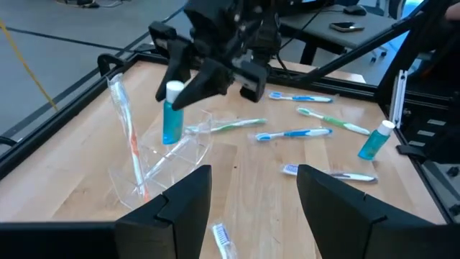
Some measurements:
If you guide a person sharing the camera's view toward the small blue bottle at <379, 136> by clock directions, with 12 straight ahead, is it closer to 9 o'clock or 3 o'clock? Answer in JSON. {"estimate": "3 o'clock"}
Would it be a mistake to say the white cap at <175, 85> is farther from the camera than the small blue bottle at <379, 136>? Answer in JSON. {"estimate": "yes"}
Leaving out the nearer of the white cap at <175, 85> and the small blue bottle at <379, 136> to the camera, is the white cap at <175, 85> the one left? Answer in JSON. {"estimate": "no"}
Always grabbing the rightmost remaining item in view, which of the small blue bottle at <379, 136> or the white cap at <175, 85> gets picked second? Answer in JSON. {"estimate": "the white cap"}
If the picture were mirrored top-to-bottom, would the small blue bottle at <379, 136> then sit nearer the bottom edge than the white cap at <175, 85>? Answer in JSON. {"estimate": "no"}
